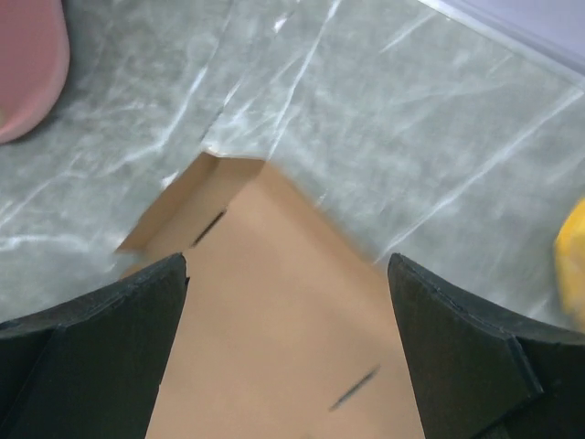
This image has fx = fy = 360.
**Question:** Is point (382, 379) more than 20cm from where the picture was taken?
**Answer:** Yes.

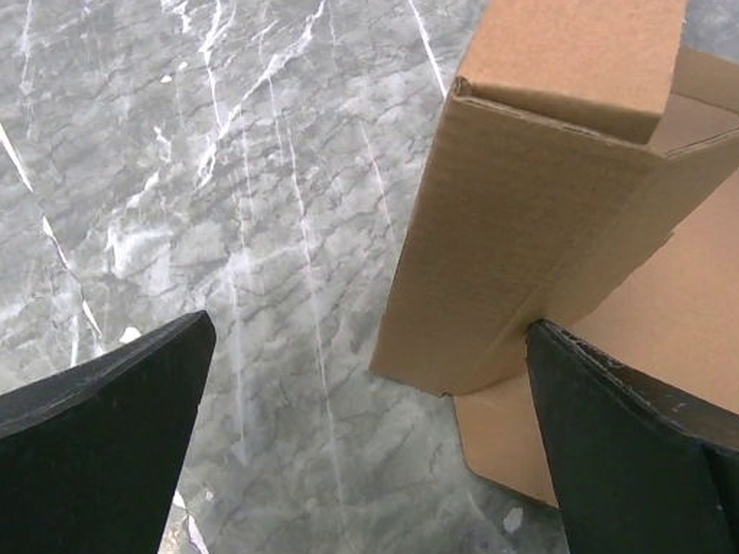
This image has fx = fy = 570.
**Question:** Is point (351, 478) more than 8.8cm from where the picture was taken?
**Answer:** Yes.

